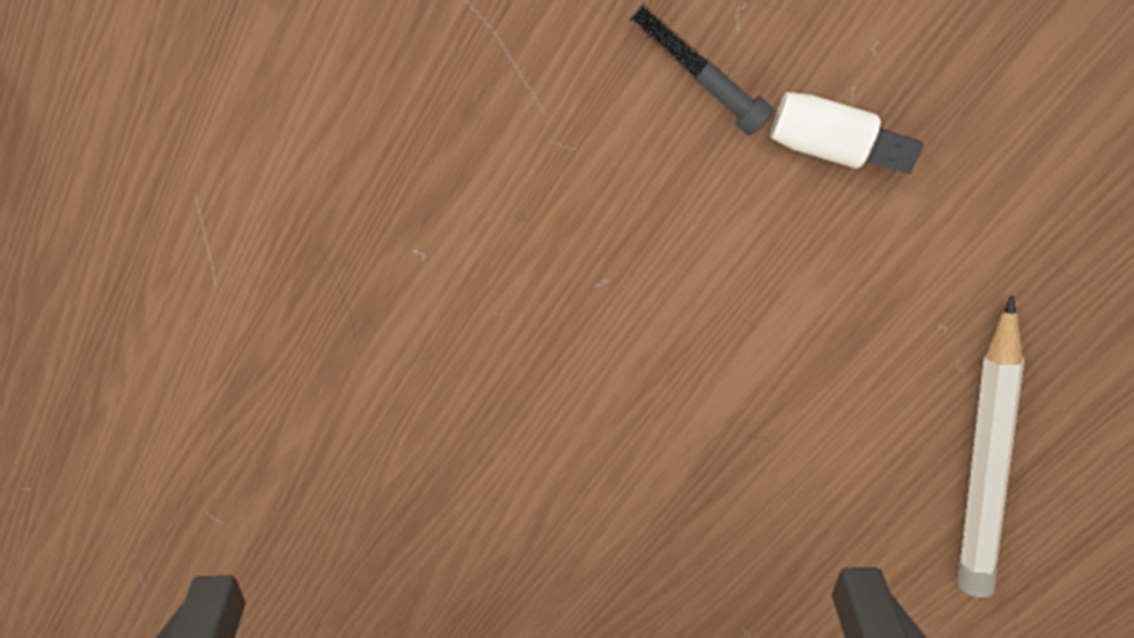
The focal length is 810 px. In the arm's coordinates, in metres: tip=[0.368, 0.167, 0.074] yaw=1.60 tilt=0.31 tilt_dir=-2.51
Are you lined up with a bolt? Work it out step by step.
Bolt: pixel (707, 73)
Going straight down, the gripper lands at: (614, 301)
Gap right in the image ≈ 0.022 m
Gap up in the image ≈ 0.066 m
Image right, in the arm's axes = (cos(yaw), sin(yaw)) = (cos(1.60), sin(1.60)) = (-0.029, 1.000)
Image up, in the arm's axes = (-sin(yaw), cos(yaw)) = (-1.000, -0.029)
Move = gap right * image right + gap up * image up = 0.022 * (-0.029, 1.000) + 0.066 * (-1.000, -0.029) = (-0.067, 0.020) m
Target = tip + move = (0.368, 0.167) + (-0.067, 0.020) = (0.301, 0.187) m
Distance to move = sqrt((-0.067)^2 + 0.020^2) = 0.070 m
Lined up (within 0.02 m)? 0.070 >= 0.02, so no
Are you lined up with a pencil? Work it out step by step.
Pencil: pixel (991, 456)
Going straight down, the gripper lands at: (614, 301)
Gap right in the image ≈ 0.109 m
Gap up in the image ≈ -0.035 m
Image right, in the arm's axes = (cos(yaw), sin(yaw)) = (cos(1.60), sin(1.60)) = (-0.029, 1.000)
Image up, in the arm's axes = (-sin(yaw), cos(yaw)) = (-1.000, -0.029)
Move = gap right * image right + gap up * image up = 0.109 * (-0.029, 1.000) + (-0.035) * (-1.000, -0.029) = (0.032, 0.110) m
Target = tip + move = (0.368, 0.167) + (0.032, 0.110) = (0.400, 0.277) m
Distance to move = sqrt(0.032^2 + 0.110^2) = 0.115 m
Lined up (within 0.02 m)? 0.115 >= 0.02, so no
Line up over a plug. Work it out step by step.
Plug: pixel (840, 133)
Going straight down, the gripper lands at: (614, 301)
Gap right in the image ≈ 0.055 m
Gap up in the image ≈ 0.053 m
Image right, in the arm's axes = (cos(yaw), sin(yaw)) = (cos(1.60), sin(1.60)) = (-0.029, 1.000)
Image up, in the arm's axes = (-sin(yaw), cos(yaw)) = (-1.000, -0.029)
Move = gap right * image right + gap up * image up = 0.055 * (-0.029, 1.000) + 0.053 * (-1.000, -0.029) = (-0.055, 0.053) m
Target = tip + move = (0.368, 0.167) + (-0.055, 0.053) = (0.313, 0.220) m
Distance to move = sqrt((-0.055)^2 + 0.053^2) = 0.076 m
Lined up already (within 0.02 m)? 0.076 >= 0.02, so no
